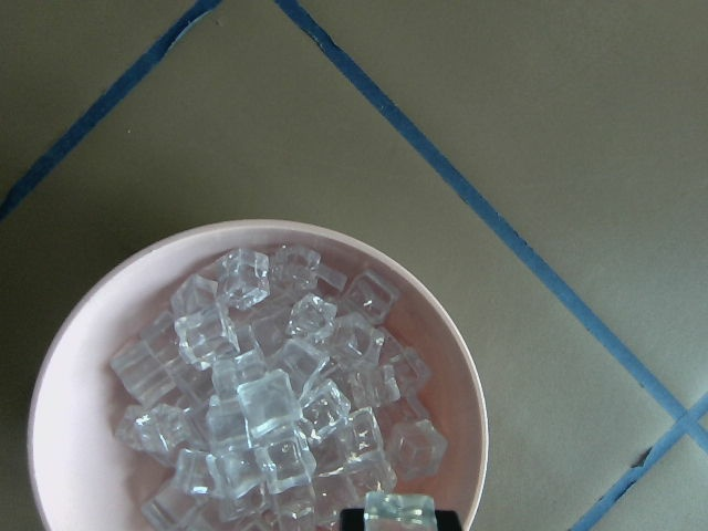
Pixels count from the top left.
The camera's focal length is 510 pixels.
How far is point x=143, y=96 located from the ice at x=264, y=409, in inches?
About 7.9in.
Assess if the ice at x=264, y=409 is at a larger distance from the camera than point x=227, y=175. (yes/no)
No.
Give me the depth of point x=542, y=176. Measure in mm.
About 326mm.
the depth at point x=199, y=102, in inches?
About 12.2in.
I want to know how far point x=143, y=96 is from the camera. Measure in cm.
About 30.7cm.
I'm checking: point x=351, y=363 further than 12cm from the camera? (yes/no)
Yes.
